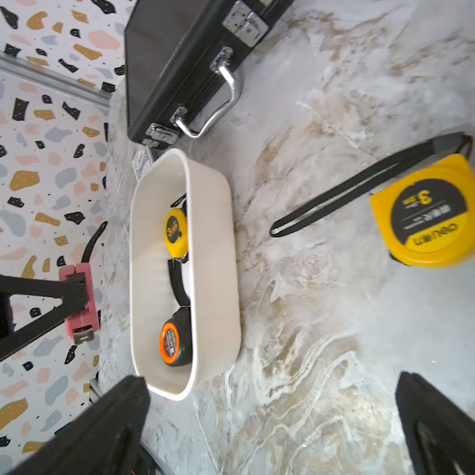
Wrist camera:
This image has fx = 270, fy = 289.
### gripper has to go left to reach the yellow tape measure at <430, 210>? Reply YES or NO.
NO.

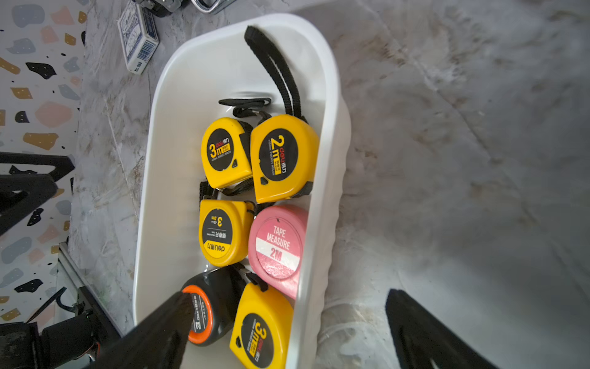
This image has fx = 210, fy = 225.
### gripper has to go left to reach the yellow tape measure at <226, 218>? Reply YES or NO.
YES.

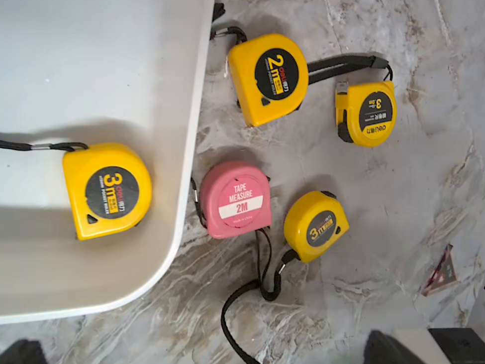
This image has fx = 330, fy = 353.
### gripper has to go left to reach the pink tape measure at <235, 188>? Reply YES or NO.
NO.

